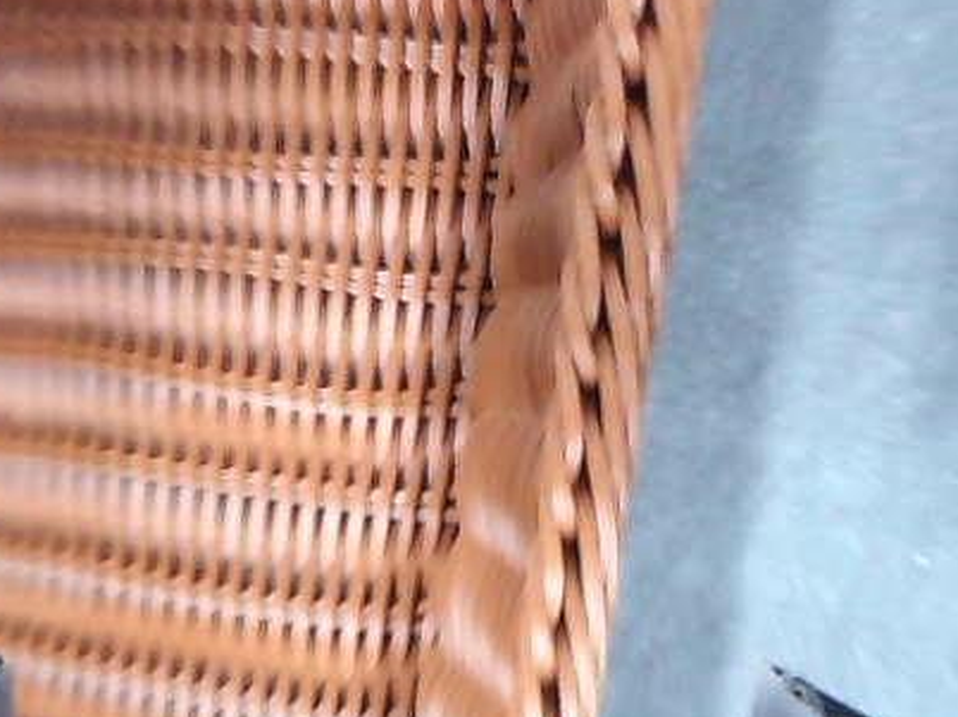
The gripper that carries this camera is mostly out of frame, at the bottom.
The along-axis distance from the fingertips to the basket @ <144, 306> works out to 10.6 cm.
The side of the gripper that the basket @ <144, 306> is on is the left.
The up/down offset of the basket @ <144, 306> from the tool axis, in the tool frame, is 2.6 cm up.
